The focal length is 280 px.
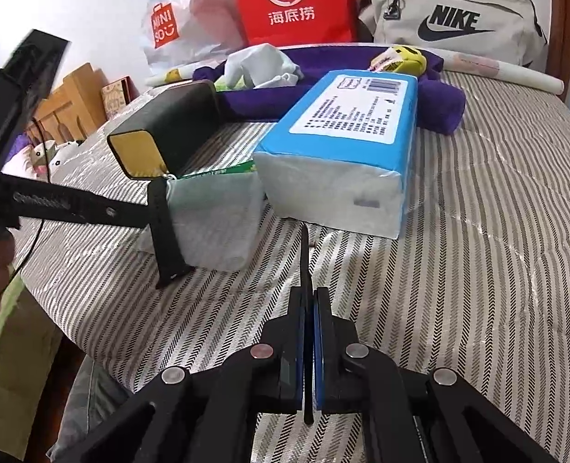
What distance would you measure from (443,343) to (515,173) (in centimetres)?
18.2

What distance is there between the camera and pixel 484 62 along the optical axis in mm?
316

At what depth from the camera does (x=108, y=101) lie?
840 millimetres

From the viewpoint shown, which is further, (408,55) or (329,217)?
(408,55)

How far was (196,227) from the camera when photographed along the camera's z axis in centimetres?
21.7

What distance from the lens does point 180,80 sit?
0.551 m

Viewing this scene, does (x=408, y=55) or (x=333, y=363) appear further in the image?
(x=408, y=55)

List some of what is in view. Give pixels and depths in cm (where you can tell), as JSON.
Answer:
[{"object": "blue tissue pack", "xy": [349, 140], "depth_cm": 15.1}, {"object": "striped bedcover", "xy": [510, 232], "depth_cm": 15.6}, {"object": "strap", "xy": [168, 237], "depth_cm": 20.9}, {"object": "thin black strip", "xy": [305, 250]}, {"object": "grey bag", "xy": [450, 16], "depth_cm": 31.4}]

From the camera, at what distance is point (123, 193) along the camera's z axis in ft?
0.928

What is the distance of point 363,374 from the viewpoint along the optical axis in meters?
0.070

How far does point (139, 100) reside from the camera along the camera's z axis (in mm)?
554

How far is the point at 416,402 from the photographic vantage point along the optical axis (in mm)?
62

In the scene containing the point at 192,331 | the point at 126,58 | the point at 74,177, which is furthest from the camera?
the point at 126,58

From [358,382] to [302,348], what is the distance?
22mm

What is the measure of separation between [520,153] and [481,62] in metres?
0.242

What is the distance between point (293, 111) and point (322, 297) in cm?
14.0

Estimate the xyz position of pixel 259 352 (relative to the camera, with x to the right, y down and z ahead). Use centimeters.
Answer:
(-0.8, 3.7, 8.1)

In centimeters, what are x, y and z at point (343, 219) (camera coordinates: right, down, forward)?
(3.7, -0.8, 17.6)
